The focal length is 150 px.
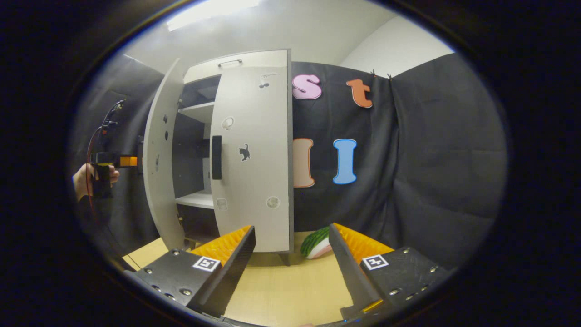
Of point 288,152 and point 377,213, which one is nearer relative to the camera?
point 288,152

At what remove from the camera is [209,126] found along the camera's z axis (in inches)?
28.61

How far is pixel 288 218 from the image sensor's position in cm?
48.9

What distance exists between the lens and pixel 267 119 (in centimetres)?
46.4

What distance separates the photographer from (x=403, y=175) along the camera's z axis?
2.706 ft

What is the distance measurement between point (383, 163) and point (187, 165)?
1208mm

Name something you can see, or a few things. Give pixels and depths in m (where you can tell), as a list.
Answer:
- watermelon-slice toy (318, 243): 0.636 m
- table (286, 290)
- black handle (216, 156): 0.408 m
- grey cabinet (236, 61)

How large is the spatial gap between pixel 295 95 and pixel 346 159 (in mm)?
574

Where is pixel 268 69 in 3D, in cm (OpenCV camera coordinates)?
(-9.3, -44.5, 45.7)

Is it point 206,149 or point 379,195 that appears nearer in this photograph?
point 206,149

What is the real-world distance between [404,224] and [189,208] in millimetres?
1348

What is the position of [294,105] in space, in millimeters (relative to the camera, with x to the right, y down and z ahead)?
(20, -440, 837)

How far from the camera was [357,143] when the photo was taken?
0.886m

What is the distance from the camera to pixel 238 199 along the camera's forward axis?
0.465m

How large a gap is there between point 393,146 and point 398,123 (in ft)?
0.755

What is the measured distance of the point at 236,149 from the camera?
0.456 meters

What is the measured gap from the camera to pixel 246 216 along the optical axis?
47.2cm

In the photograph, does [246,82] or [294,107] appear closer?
[246,82]
